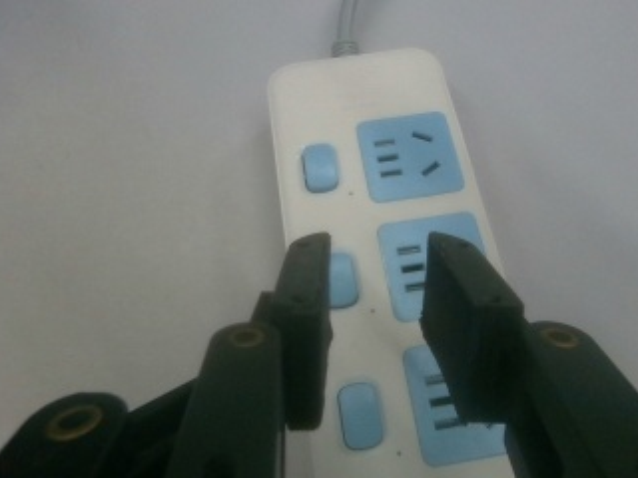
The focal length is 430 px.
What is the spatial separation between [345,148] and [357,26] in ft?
0.310

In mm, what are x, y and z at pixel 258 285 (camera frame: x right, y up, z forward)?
(-24, -19, 175)

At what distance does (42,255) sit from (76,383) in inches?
2.20

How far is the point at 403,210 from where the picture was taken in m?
0.150

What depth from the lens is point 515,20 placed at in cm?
21.5

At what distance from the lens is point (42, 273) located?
182mm

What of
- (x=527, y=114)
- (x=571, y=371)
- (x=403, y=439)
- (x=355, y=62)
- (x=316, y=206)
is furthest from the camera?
(x=527, y=114)

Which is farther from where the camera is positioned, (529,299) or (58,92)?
(58,92)

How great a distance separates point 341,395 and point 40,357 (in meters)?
0.120

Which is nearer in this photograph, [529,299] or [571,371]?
[571,371]

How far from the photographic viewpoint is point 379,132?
0.532 feet

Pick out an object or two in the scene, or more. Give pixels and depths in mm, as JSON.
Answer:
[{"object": "strip", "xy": [367, 110], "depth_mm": 166}]

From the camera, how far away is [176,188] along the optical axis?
192mm

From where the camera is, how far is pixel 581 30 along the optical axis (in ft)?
0.691

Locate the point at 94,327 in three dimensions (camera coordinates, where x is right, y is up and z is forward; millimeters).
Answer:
(-87, -35, 173)

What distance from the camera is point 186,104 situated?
0.207 metres

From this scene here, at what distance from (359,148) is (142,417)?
0.120m

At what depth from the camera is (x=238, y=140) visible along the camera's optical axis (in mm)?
199
